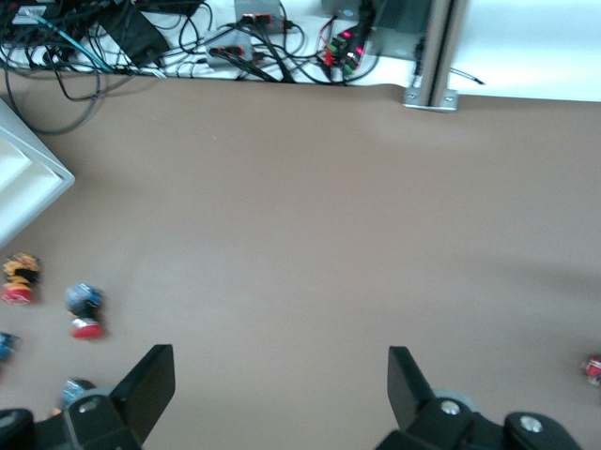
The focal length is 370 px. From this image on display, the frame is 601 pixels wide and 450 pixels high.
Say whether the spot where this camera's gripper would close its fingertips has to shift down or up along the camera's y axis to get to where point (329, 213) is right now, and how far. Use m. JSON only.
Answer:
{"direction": "up", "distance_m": 0.086}

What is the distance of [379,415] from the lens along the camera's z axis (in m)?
0.445

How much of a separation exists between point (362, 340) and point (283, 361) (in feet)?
0.362

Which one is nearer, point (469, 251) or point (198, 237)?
point (469, 251)

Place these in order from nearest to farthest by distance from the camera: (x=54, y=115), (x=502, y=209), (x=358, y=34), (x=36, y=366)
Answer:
(x=502, y=209) < (x=36, y=366) < (x=358, y=34) < (x=54, y=115)

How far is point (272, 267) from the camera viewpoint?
538mm

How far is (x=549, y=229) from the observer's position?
19.24 inches

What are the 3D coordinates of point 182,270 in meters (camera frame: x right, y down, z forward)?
(-0.187, 0.064, 0.562)

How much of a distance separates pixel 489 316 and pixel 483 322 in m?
0.011

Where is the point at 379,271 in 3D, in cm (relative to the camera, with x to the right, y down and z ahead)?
(10.7, 5.9, 50.9)

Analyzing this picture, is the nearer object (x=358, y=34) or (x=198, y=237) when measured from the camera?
(x=198, y=237)

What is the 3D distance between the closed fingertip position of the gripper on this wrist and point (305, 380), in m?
0.338

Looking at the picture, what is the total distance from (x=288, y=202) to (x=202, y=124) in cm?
23.7

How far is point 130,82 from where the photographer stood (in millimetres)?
735

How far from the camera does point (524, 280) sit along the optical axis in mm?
471

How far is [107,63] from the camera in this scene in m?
0.759

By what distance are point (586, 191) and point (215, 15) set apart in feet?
2.453

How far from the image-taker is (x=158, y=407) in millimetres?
135

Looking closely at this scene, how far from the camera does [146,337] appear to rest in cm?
53.3

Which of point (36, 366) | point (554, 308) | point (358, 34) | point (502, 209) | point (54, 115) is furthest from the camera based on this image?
point (54, 115)

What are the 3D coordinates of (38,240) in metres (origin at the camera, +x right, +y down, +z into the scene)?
(-0.463, 0.020, 0.632)

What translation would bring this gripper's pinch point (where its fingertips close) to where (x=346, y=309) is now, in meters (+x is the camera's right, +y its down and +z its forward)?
(0.068, 0.048, 0.333)

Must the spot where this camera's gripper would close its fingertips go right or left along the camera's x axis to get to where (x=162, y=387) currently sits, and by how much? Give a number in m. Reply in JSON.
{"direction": "left", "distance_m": 0.044}

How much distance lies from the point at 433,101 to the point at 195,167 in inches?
16.03

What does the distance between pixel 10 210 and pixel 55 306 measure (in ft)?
0.640

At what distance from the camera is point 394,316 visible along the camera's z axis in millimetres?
483

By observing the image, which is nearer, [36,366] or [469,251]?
[469,251]
